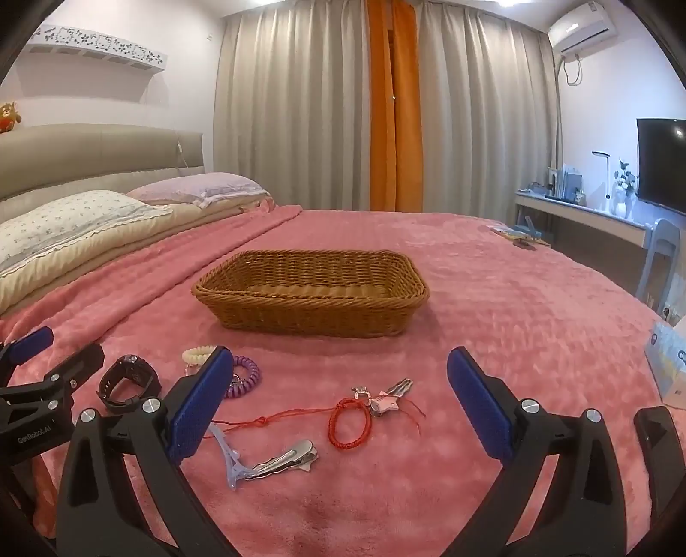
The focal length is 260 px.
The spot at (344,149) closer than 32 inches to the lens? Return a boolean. false
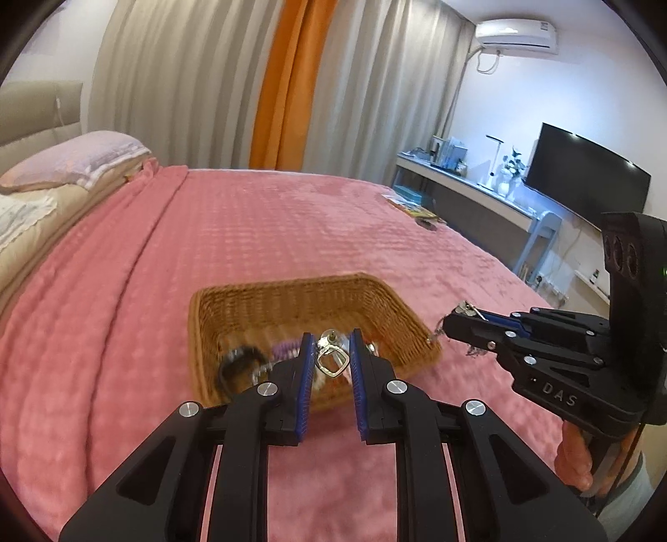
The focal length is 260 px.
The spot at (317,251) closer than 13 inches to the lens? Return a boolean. false
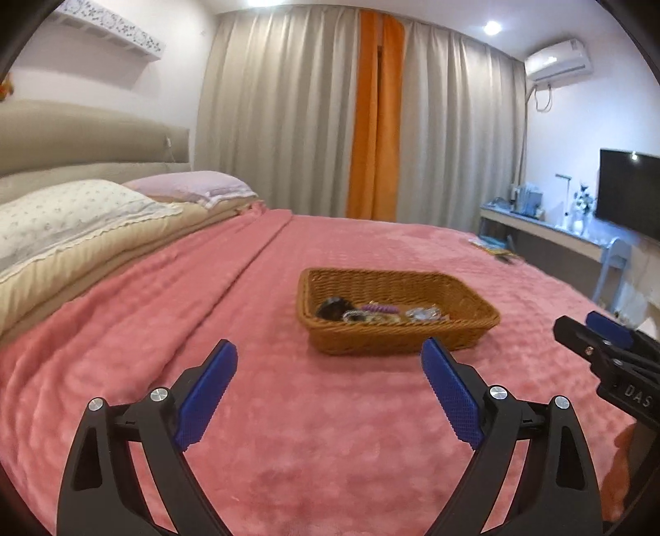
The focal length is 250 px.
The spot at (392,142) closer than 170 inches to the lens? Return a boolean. true
